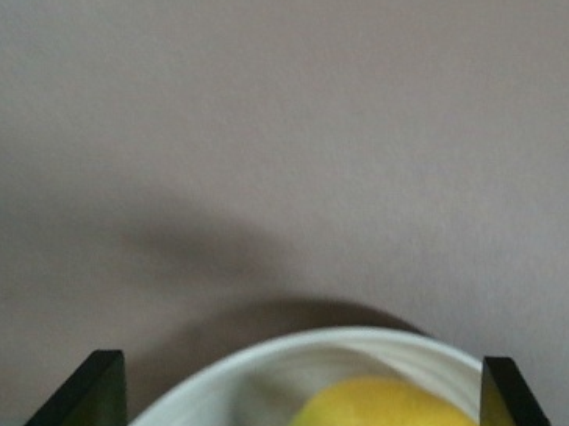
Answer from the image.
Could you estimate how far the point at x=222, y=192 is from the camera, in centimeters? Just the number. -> 22.2
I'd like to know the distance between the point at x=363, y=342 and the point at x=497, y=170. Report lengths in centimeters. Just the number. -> 8.8
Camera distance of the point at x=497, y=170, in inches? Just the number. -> 9.4
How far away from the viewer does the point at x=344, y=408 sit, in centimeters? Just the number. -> 19.8
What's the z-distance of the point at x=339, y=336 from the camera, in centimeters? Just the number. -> 21.2
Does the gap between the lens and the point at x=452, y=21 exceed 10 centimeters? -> Yes.
